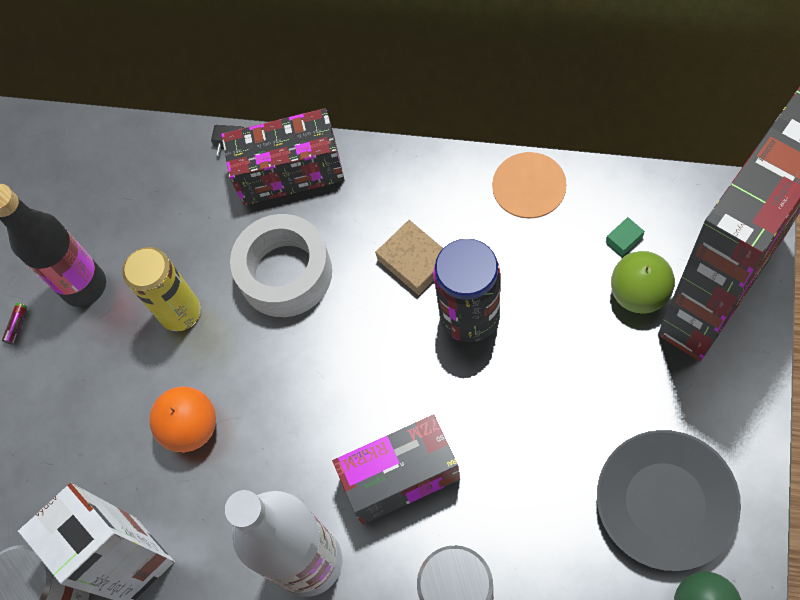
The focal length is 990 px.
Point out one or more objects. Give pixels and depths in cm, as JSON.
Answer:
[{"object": "box", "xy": [282, 157], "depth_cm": 120.3}]

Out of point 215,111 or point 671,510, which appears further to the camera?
point 215,111

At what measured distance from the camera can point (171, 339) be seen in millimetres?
1205

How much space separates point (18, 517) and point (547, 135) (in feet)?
2.935

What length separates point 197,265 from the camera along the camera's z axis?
1240mm

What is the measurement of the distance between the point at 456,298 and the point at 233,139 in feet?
1.203

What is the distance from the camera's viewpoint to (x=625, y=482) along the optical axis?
1083 mm

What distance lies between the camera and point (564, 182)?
123.3 cm

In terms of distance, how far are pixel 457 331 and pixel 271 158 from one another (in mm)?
310

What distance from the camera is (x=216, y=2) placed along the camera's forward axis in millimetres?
1324

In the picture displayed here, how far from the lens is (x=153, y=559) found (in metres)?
1.048

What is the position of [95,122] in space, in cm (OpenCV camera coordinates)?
(-40.9, -23.9, 133.7)

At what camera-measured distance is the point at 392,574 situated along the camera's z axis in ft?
3.526

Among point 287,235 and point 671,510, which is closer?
point 671,510

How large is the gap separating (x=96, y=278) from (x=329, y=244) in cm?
28.7

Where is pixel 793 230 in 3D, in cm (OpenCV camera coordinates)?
(46.9, -8.3, 118.5)

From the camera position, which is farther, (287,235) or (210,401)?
(287,235)

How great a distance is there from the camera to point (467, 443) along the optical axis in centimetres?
112.2
